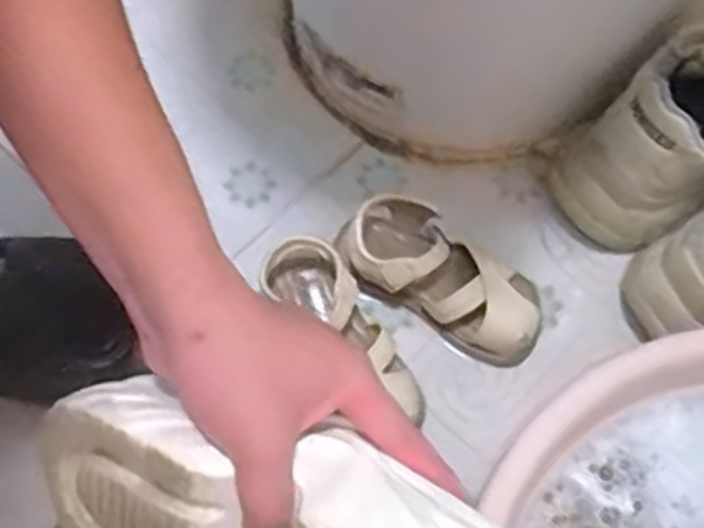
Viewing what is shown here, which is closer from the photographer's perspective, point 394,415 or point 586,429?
point 394,415

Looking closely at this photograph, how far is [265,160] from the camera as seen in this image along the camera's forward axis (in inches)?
27.33

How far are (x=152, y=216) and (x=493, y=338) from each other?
317 millimetres

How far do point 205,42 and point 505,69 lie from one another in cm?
24.8

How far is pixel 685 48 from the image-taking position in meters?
0.63

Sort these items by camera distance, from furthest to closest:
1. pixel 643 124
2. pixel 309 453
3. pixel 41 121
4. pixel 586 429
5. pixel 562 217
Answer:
pixel 562 217
pixel 643 124
pixel 586 429
pixel 309 453
pixel 41 121

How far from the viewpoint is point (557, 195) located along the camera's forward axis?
670 millimetres

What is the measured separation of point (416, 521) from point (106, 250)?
0.569 ft

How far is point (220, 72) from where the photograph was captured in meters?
0.73

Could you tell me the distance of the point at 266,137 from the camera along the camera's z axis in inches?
27.78

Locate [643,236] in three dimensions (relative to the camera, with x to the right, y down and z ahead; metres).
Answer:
(0.216, -0.020, 0.659)

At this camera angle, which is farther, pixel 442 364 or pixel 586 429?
pixel 442 364

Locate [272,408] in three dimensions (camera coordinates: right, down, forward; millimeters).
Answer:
(-33, 60, 367)

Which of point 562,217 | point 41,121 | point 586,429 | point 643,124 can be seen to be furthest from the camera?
point 562,217

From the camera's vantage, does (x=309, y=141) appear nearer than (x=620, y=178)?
No

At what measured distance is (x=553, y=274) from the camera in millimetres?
668

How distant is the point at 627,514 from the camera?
1.604ft

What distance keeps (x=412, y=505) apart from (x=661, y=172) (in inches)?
13.67

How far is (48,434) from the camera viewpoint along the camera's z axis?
0.43 metres

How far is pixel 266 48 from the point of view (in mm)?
745

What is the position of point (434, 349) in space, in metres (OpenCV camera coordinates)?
(0.059, 0.062, 0.636)

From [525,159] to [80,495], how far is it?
432mm
